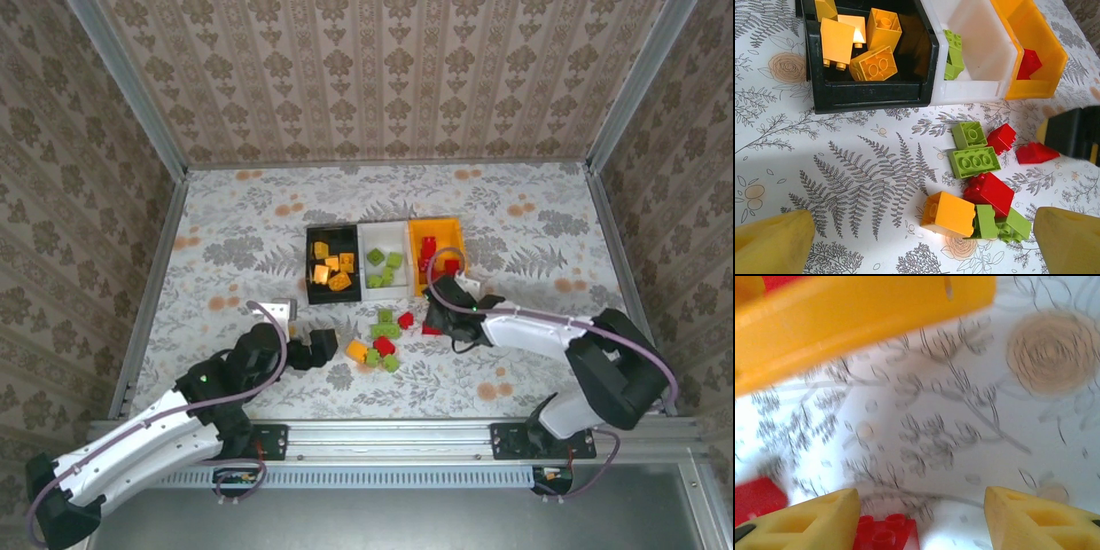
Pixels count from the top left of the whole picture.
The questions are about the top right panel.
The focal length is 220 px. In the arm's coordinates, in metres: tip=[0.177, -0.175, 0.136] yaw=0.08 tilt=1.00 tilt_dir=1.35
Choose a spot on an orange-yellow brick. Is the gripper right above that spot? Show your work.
Orange-yellow brick: pixel (947, 214)
Going straight down, the gripper lands at: (862, 236)
Gap right in the image ≈ 0.069 m
Gap up in the image ≈ 0.019 m
Image right, in the arm's axes = (cos(yaw), sin(yaw)) = (cos(0.08), sin(0.08)) = (0.997, 0.080)
Image up, in the arm's axes = (-sin(yaw), cos(yaw)) = (-0.080, 0.997)
Move = gap right * image right + gap up * image up = 0.069 * (0.997, 0.080) + 0.019 * (-0.080, 0.997) = (0.067, 0.024) m
Goal = tip + move = (0.177, -0.175) + (0.067, 0.024) = (0.244, -0.151) m
Distance to move = sqrt(0.067^2 + 0.024^2) = 0.071 m
Lined up (within 0.02 m)? 0.071 >= 0.02, so no
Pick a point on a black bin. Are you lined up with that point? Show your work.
Black bin: pixel (872, 94)
Going straight down, the gripper lands at: (862, 236)
Gap right in the image ≈ -0.012 m (measured parallel to the ground, though from here the point appears right of the landing spot)
Gap up in the image ≈ 0.122 m
Image right, in the arm's axes = (cos(yaw), sin(yaw)) = (cos(0.08), sin(0.08)) = (0.997, 0.080)
Image up, in the arm's axes = (-sin(yaw), cos(yaw)) = (-0.080, 0.997)
Move = gap right * image right + gap up * image up = -0.012 * (0.997, 0.080) + 0.122 * (-0.080, 0.997) = (-0.022, 0.121) m
Goal = tip + move = (0.177, -0.175) + (-0.022, 0.121) = (0.155, -0.054) m
Distance to move = sqrt((-0.022)^2 + 0.121^2) = 0.123 m
Lined up (within 0.02 m)? 0.123 >= 0.02, so no
